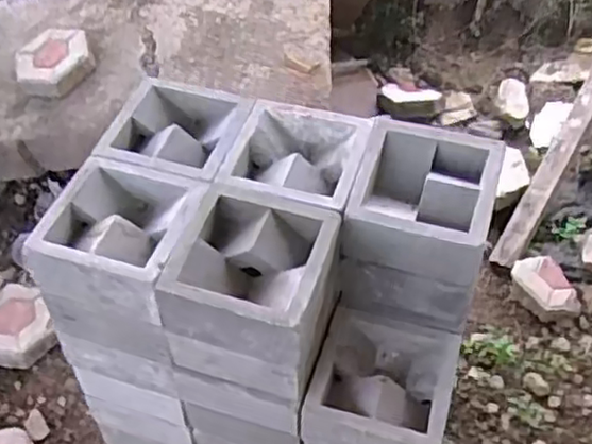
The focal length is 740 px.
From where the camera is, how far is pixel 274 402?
1.085m

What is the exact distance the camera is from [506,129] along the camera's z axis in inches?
80.41

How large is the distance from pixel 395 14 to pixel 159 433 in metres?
1.468

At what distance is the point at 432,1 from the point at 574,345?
113.2 cm

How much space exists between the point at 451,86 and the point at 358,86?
264 millimetres

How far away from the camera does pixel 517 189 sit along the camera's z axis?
5.824 ft

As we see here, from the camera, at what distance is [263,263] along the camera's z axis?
3.394 ft

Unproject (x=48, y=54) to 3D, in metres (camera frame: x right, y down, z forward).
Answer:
(-0.616, -0.417, 1.822)

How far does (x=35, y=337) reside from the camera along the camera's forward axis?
5.415ft

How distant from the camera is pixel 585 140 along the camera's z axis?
1.953 m

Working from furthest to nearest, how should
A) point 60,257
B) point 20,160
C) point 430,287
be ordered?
1. point 20,160
2. point 430,287
3. point 60,257

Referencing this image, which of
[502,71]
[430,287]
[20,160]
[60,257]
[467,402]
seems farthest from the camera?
[502,71]

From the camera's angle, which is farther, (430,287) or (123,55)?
(123,55)

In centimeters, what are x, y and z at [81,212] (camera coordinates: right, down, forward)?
(-30.8, -1.3, 105.1)

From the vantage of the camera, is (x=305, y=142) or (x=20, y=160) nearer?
(x=305, y=142)

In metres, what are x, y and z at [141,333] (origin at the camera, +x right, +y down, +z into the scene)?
(-0.221, 0.160, 1.054)

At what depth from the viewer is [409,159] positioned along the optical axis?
1103 millimetres

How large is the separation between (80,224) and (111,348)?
0.200 metres

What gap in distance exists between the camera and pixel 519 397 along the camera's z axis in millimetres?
1543

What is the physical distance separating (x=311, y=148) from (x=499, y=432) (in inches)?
29.68

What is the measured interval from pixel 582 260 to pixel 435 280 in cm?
78.1

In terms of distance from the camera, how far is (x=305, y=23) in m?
1.948

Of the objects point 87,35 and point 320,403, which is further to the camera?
point 87,35
